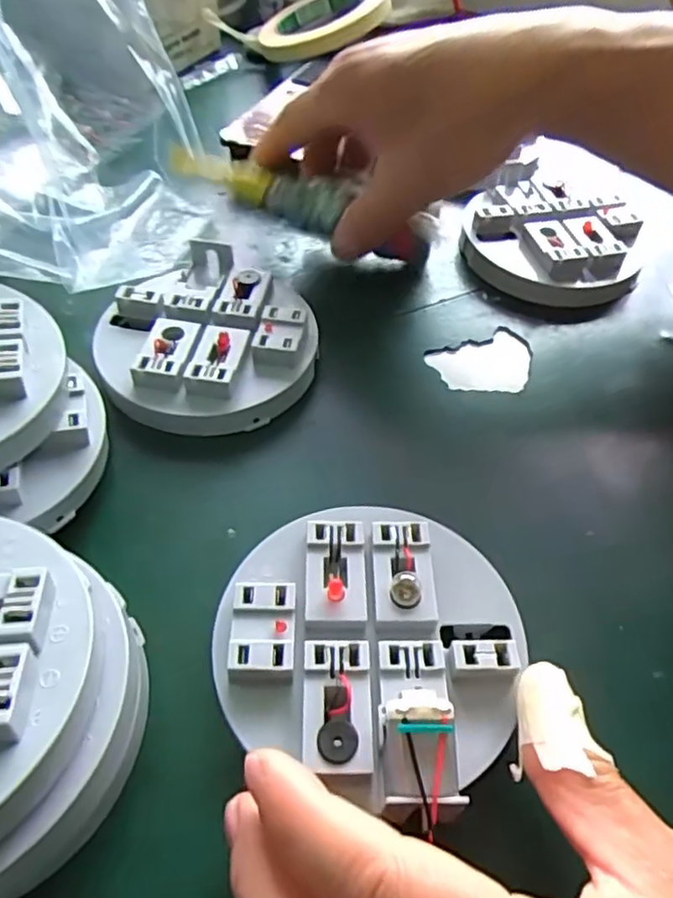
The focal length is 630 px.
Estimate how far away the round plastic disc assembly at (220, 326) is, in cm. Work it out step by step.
Edge pixels: (92, 338), (319, 338)
True size: about 10.8 cm
Apparent size = 319 - 92 = 227 px
Distance = focal length * true size / apparent size = 630 * 10.8 / 227 = 30.0 cm
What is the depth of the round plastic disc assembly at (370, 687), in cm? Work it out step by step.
Edge pixels: (381, 506), (383, 817)
True size: about 10.1 cm
Apparent size = sqrt((383 - 381)^2 + (817 - 506)^2) = 311 px
Distance = focal length * true size / apparent size = 630 * 10.1 / 311 = 20.5 cm
